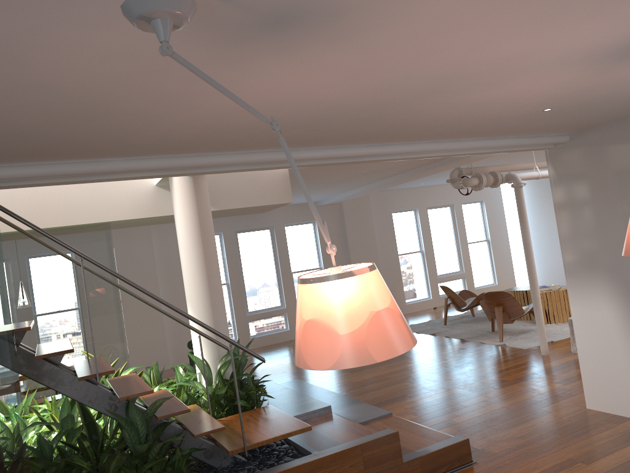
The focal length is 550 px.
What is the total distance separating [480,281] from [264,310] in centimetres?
569

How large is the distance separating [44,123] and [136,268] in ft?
26.0

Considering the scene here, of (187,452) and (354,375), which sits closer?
(187,452)

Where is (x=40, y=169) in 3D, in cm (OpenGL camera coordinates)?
(-140, 34, -278)

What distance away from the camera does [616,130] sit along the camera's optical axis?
4185mm

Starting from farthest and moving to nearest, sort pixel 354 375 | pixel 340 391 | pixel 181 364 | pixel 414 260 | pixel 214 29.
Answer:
pixel 414 260 > pixel 181 364 > pixel 354 375 > pixel 340 391 > pixel 214 29

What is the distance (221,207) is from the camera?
5698 mm

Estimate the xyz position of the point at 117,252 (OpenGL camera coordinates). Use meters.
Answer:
(-3.47, -0.29, -9.58)

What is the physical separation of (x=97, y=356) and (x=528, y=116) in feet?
14.0

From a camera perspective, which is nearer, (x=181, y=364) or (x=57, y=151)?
(x=57, y=151)

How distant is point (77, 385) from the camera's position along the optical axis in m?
3.31

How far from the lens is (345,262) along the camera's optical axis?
11.7 metres

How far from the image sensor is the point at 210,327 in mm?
3422

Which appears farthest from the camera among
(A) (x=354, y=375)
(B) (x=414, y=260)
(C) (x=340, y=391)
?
(B) (x=414, y=260)

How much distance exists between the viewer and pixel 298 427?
3699 millimetres

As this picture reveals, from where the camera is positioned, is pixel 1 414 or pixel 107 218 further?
pixel 107 218

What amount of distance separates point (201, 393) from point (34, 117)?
9.93 ft

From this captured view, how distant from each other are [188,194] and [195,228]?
296 mm

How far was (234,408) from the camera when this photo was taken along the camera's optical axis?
4494 mm

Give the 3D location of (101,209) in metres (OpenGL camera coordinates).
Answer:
(-2.02, 0.26, -5.18)

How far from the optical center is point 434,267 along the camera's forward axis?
501 inches

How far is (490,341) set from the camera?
8.01 meters

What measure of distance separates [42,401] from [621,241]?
513cm
